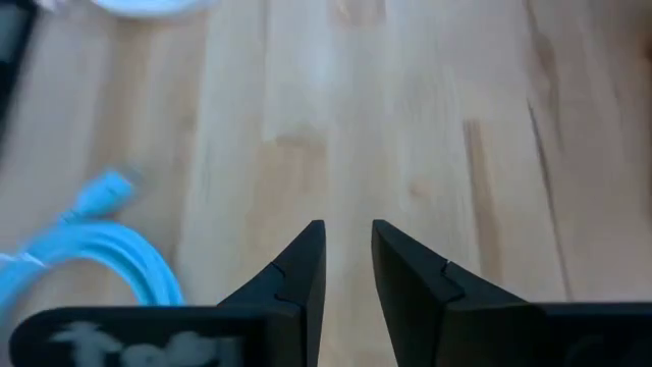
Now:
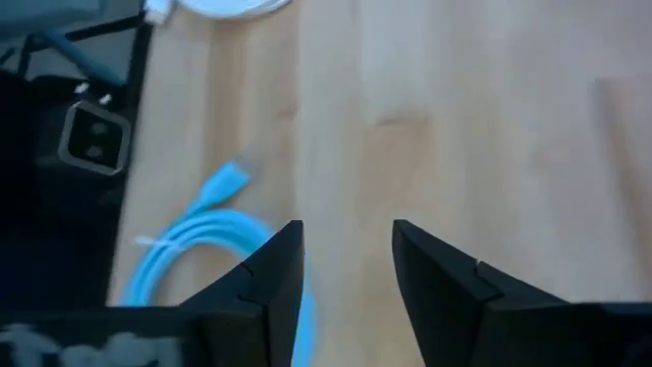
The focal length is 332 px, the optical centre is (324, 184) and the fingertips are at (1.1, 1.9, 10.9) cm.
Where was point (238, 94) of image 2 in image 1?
[135, 98]
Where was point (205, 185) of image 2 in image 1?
[82, 194]
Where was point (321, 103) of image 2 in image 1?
[221, 116]
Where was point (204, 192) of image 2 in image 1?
[80, 202]
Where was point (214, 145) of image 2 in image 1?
[100, 151]
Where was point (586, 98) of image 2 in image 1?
[458, 134]
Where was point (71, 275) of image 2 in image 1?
out of view
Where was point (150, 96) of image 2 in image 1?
[31, 89]
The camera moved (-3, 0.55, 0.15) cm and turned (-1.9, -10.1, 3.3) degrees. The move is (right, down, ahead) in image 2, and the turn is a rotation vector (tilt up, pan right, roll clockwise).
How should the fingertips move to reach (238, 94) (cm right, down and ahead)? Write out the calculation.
Same point in image 1: (135, 98)
Lens distortion: small
Corrected for the turn = (135, 98) rotated by (1.9, 10.1, -3.3) degrees = (200, 102)
Shift in x = 200 - 238 = -38 px
Pixels from centre = 200 - 324 = -124 px
Depth = (focal length × move right - pixels from centre × move ahead) / shift = (332 × (-3) - (-124) × 0.15) / (-38) = (-996 - (-18.6)) / (-38) = -977.4 / (-38) = 25.7 cm
Right of the camera = (x - centre x) × depth / focal length = (238 - 324) × 25.7 / 332 = -6.7 cm
Down from the camera = (y - centre y) × depth / focal length = (94 - 184) × 25.7 / 332 = -7.0 cm
Offset = (right, down, depth) - fingertips = (-6.7, -7.0, 25.7) - (1.1, 1.9, 10.9) = (-7.8, -8.9, 14.8) cm
Between the fingers? no
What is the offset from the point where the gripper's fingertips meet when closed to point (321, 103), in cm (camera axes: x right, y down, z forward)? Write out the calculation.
Same point in image 1: (221, 116)
Lens distortion: small
Corrected for the turn = (221, 116) rotated by (1.9, 10.1, -3.3) degrees = (278, 112)
Shift in x = 278 - 321 = -43 px
Pixels from centre = 278 - 324 = -46 px
Depth = (focal length × move right - pixels from centre × move ahead) / shift = (332 × (-3) - (-46) × 0.15) / (-43) = (-996 - (-6.9)) / (-43) = -989.1 / (-43) = 23.0 cm
Right of the camera = (x - centre x) × depth / focal length = (321 - 324) × 23.0 / 332 = -0.2 cm
Down from the camera = (y - centre y) × depth / focal length = (103 - 184) × 23.0 / 332 = -5.6 cm
Offset = (right, down, depth) - fingertips = (-0.2, -5.6, 23.0) - (1.1, 1.9, 10.9) = (-1.3, -7.5, 12.1) cm
Between the fingers? no
